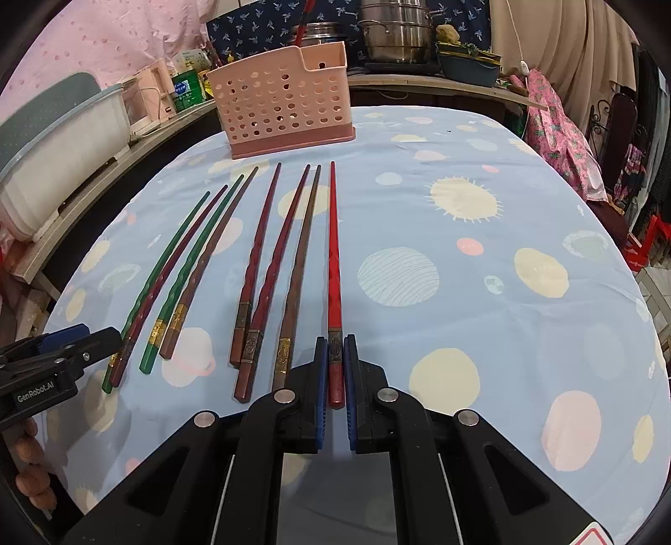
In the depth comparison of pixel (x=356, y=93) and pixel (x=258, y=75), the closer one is pixel (x=258, y=75).
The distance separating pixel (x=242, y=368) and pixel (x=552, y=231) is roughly 250 millimetres.
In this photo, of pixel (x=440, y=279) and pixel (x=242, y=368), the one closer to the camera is pixel (x=242, y=368).
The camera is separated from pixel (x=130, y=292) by 183 millimetres.
